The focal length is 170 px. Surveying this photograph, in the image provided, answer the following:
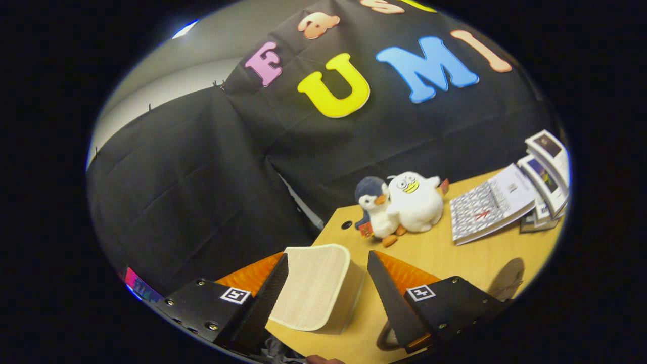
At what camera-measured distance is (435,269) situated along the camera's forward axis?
303 millimetres

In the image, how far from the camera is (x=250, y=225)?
88.9 cm

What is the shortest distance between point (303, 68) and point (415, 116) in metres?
0.587

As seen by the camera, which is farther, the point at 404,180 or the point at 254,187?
the point at 254,187

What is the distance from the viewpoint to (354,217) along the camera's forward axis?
0.760 m

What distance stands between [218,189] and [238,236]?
342 millimetres

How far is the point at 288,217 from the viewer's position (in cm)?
106.3

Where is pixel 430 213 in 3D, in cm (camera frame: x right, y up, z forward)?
(29.0, -8.1, 40.2)

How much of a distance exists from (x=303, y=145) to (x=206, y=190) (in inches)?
25.48

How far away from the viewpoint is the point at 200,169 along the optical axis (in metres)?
0.776

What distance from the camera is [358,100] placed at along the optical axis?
59.7 cm

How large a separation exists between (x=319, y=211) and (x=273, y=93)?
0.902m

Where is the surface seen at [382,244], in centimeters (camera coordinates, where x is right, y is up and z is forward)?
(17.8, -21.6, 50.2)

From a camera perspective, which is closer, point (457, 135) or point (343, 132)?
point (457, 135)

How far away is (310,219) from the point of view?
1174 mm

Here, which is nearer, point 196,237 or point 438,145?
point 438,145

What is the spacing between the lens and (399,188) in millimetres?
459
